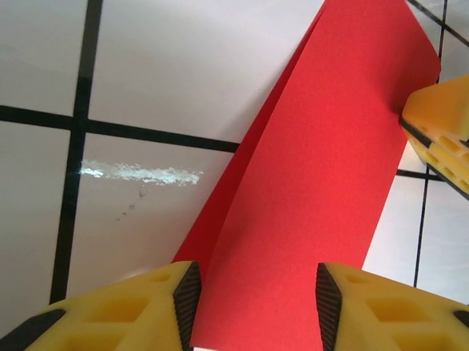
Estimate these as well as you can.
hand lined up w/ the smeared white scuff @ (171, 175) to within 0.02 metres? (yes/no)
No.

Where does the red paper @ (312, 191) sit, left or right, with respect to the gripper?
To line up with the red paper @ (312, 191), the gripper must shift right.

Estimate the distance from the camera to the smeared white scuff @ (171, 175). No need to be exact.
From the viewpoint of this photo, the smeared white scuff @ (171, 175) is 0.10 metres away.

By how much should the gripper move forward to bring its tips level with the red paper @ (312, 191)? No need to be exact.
For the fingertips to be even with the red paper @ (312, 191), the arm must advance 0.05 metres.

